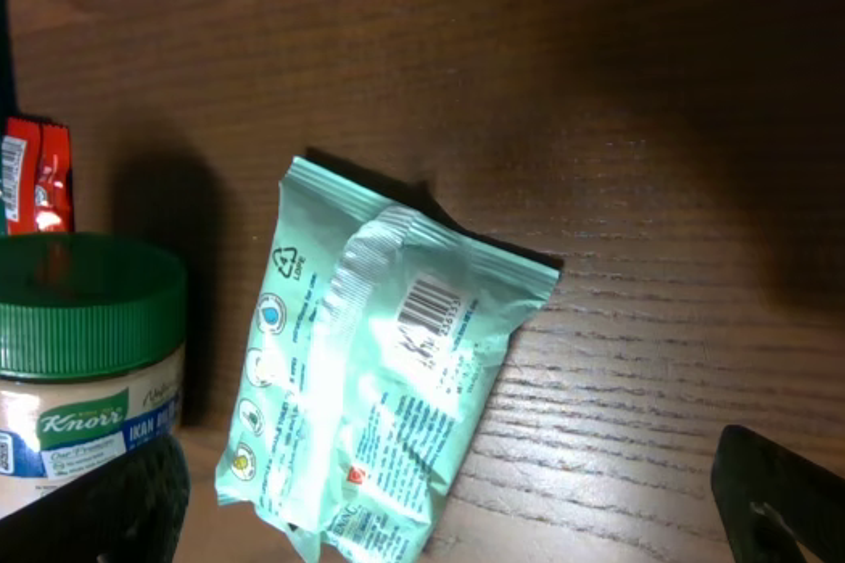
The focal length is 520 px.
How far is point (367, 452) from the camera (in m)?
0.156
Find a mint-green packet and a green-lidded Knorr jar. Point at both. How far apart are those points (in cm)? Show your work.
Mint-green packet: pixel (393, 306), depth ~ 14.3 cm
Green-lidded Knorr jar: pixel (61, 303), depth ~ 14.6 cm
Difference in the image plane ~ 9.4 cm
Depth difference = 14.6 - 14.3 = 0.3 cm
Distance = sqrt(difference in the image plane**2 + depth difference**2) = sqrt(9.4**2 + 0.3**2) = 9.4 cm
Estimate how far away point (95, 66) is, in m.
0.188
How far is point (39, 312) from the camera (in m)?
0.142
